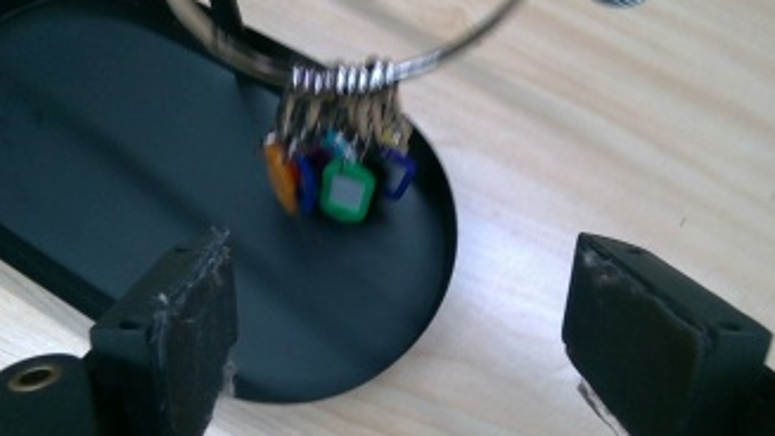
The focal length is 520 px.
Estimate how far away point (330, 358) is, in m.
0.24
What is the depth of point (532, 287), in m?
0.25
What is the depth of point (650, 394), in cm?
7.6
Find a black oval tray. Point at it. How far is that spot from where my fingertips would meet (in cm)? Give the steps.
Where the fingertips would meet: pixel (400, 278), depth ≈ 11.2 cm
Black oval tray: pixel (69, 133), depth ≈ 26.9 cm
Ahead = object depth - fingertip depth = 26.9 - 11.2 = 15.7 cm
Right of the fingertips ≈ -16.1 cm
Down from the fingertips ≈ -6.7 cm
Straight-line distance = sqrt(ahead^2 + right^2 + down^2) = sqrt(15.7^2 + (-16.1)^2 + (-6.7)^2) = 23.5 cm
